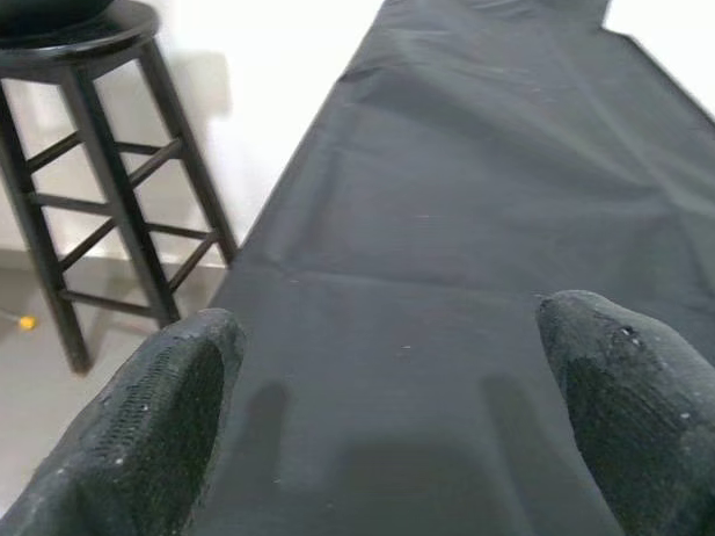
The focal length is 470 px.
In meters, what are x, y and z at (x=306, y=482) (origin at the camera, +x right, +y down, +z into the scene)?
(-0.015, 0.062, 0.137)

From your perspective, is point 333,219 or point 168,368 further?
point 333,219

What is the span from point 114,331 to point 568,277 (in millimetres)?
1023

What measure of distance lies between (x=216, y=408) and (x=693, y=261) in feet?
0.67

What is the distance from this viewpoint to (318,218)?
0.23 meters

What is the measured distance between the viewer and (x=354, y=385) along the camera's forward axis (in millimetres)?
160

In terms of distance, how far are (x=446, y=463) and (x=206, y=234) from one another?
0.92 meters

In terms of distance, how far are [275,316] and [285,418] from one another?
43 mm

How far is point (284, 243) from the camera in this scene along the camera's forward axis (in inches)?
8.50

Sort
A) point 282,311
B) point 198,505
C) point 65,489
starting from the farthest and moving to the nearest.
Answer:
point 282,311 > point 198,505 > point 65,489

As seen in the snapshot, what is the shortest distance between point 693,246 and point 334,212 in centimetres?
16.1

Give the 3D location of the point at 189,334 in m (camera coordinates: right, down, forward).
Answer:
(-0.029, 0.012, 0.082)

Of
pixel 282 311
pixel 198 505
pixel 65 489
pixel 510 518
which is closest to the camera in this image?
pixel 65 489

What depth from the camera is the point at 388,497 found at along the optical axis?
5.26 inches

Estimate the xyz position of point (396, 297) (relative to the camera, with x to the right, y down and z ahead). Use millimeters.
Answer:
(16, 12, 189)

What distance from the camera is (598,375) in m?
0.08

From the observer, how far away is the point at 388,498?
133 mm

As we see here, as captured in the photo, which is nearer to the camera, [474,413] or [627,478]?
[627,478]

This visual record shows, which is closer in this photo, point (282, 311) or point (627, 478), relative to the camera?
point (627, 478)

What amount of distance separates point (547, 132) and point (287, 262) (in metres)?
0.17

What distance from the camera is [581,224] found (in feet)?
0.71

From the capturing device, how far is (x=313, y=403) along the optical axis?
0.16m

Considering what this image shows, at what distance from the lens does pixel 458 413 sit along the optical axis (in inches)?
5.95
